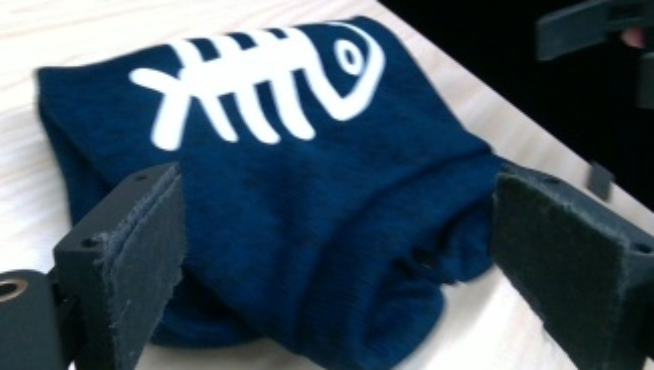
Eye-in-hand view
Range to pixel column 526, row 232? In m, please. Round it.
Pixel column 526, row 232 sits about 0.08 meters away.

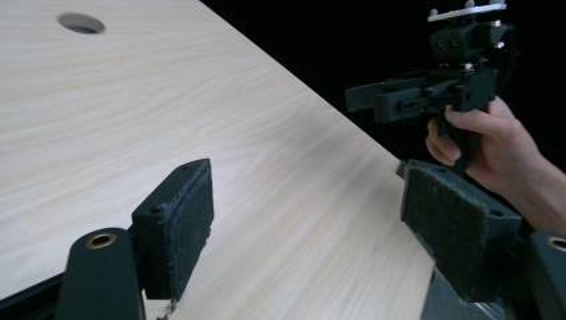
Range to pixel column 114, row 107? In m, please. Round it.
Pixel column 114, row 107 sits about 0.30 meters away.

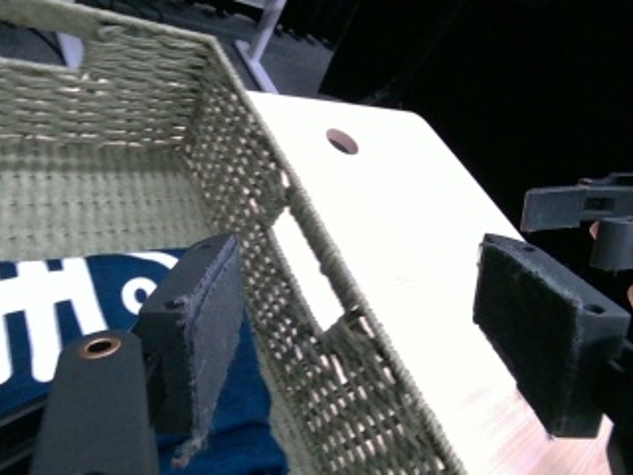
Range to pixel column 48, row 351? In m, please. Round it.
Pixel column 48, row 351 sits about 0.20 meters away.

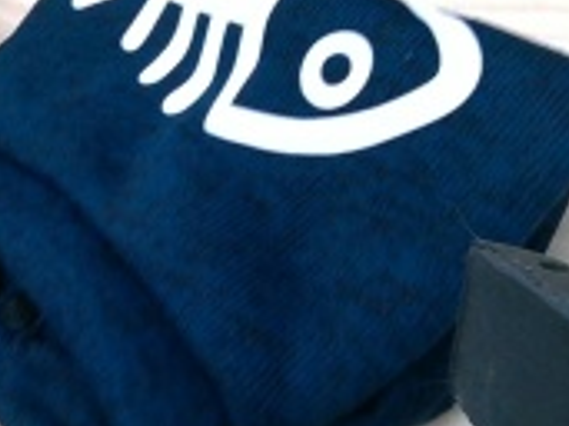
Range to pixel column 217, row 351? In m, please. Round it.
Pixel column 217, row 351 sits about 0.16 meters away.

